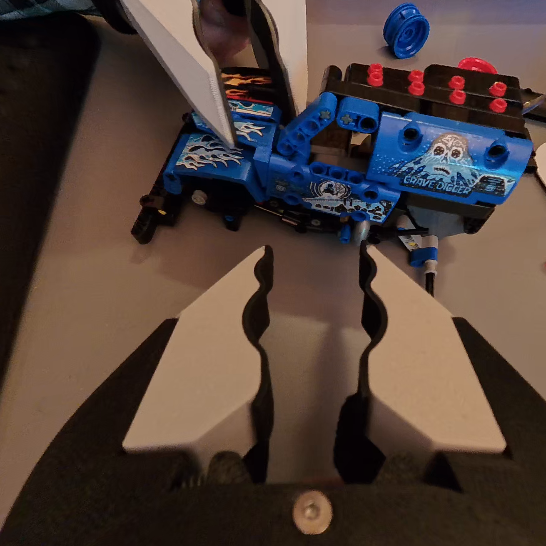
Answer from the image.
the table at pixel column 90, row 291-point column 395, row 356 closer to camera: Point column 395, row 356
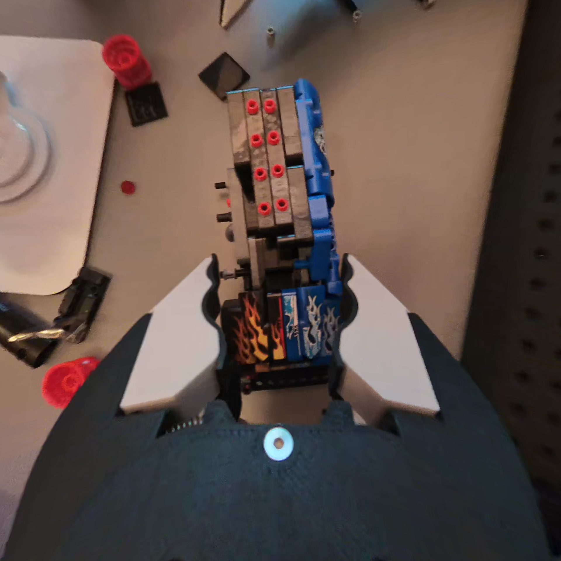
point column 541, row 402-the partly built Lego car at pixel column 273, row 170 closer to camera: The partly built Lego car at pixel column 273, row 170
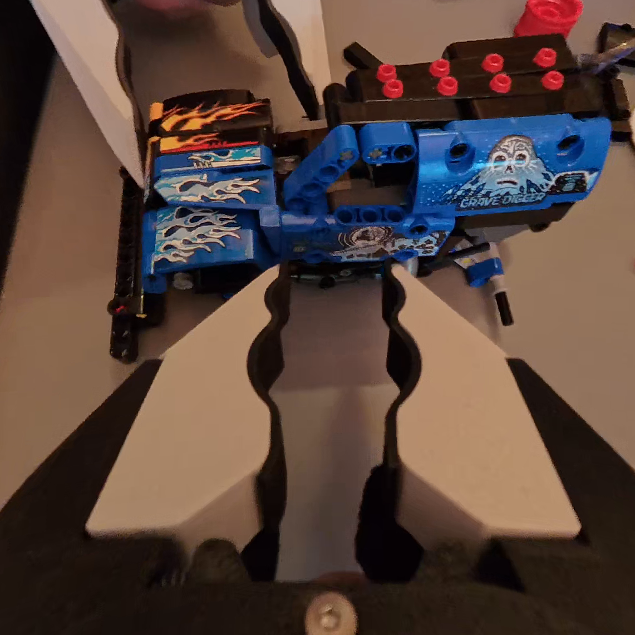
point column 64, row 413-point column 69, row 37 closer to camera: Point column 69, row 37
